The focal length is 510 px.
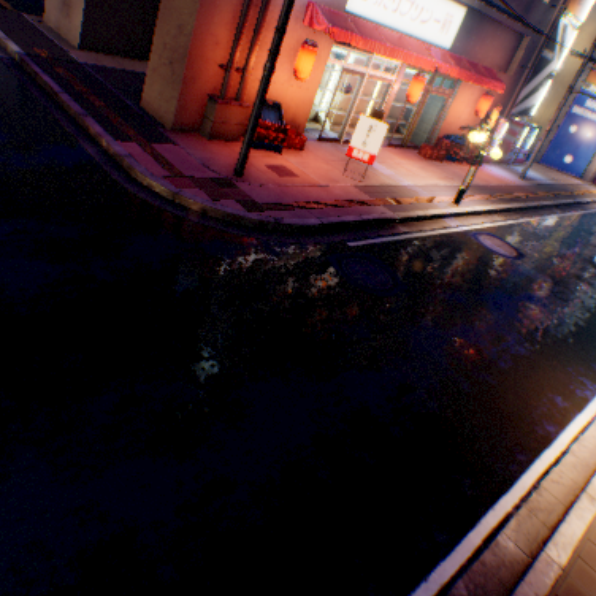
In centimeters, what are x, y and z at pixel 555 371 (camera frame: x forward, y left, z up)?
(886, -453, -123)

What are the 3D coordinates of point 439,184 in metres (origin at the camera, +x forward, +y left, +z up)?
(16.25, -4.73, 3.84)

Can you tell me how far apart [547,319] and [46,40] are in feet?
53.1

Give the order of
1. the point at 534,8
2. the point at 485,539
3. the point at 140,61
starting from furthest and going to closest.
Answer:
1. the point at 534,8
2. the point at 140,61
3. the point at 485,539

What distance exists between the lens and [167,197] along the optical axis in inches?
373

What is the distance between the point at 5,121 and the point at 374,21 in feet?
33.8

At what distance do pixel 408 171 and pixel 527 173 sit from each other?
10.6 metres

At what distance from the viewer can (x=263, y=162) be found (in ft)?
40.6

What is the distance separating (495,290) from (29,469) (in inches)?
367

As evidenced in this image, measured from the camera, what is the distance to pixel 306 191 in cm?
1167

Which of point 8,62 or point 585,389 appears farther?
point 8,62

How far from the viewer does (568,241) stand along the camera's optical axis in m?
16.4

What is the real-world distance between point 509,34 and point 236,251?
17.4m

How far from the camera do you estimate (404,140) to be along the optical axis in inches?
744

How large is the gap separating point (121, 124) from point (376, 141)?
6417 millimetres

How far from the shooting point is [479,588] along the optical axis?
4.99 meters

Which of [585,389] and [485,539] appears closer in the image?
[485,539]

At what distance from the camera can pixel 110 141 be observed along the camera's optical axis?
33.9ft

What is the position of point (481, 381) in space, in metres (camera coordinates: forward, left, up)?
(7.87, -2.84, -1.22)

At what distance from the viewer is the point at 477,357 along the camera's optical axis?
842 centimetres

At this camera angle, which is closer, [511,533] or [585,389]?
[511,533]

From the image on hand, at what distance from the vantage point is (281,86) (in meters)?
13.3

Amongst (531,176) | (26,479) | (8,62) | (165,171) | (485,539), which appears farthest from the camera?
(531,176)
